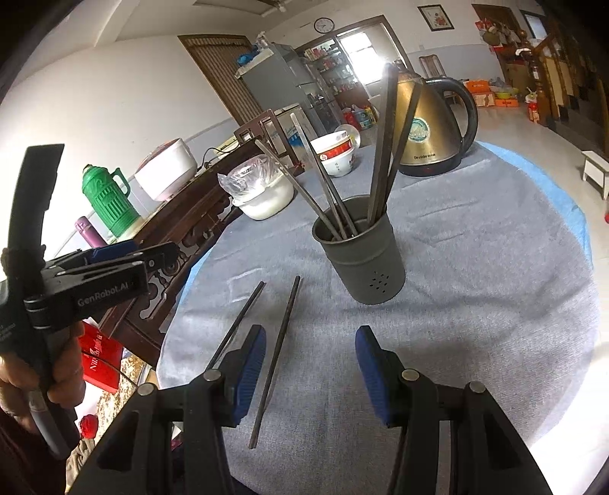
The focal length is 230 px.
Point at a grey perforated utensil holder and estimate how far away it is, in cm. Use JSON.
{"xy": [366, 262], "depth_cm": 21.9}
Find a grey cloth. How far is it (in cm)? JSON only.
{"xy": [498, 299], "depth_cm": 17.9}
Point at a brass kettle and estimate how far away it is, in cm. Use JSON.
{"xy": [436, 146], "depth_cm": 35.2}
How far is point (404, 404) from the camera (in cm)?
6.7
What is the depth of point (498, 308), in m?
0.17
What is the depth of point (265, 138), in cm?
153.4
